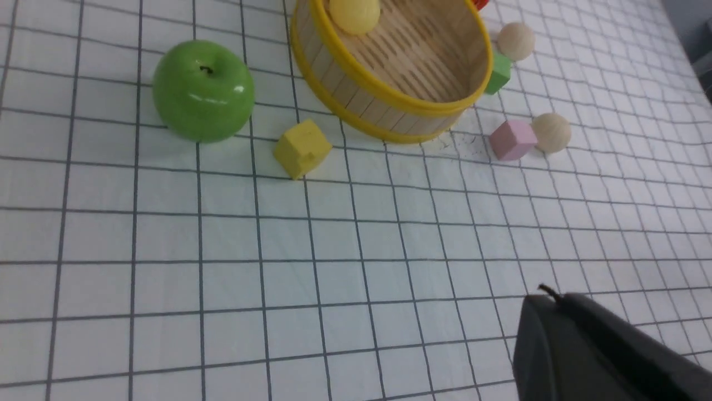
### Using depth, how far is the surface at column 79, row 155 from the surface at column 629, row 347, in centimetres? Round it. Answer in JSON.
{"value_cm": 41}

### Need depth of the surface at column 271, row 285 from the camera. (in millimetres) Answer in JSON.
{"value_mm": 423}

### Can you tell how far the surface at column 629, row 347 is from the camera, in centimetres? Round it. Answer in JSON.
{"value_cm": 9}

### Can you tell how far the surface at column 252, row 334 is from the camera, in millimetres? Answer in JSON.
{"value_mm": 399}

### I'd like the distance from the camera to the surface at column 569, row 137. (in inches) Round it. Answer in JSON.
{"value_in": 25}

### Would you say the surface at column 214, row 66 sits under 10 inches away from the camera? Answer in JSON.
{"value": false}

